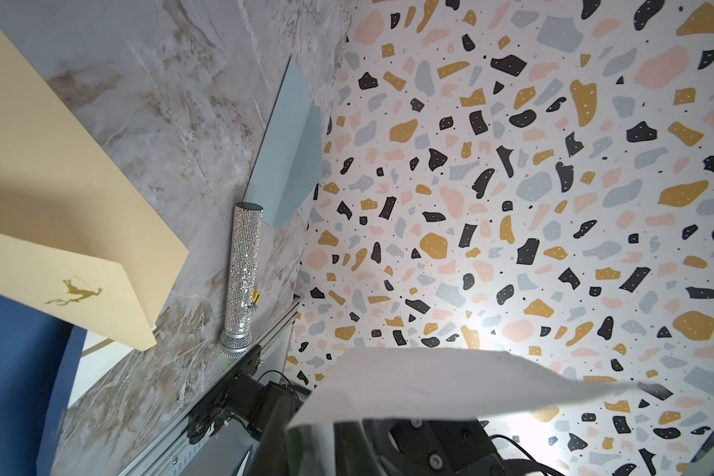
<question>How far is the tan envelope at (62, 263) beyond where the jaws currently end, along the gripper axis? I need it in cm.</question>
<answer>8.6</answer>
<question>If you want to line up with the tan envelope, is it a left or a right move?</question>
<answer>left</answer>
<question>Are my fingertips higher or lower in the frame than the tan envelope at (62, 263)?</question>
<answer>lower</answer>
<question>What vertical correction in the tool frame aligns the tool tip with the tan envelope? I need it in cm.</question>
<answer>up 0.6</answer>
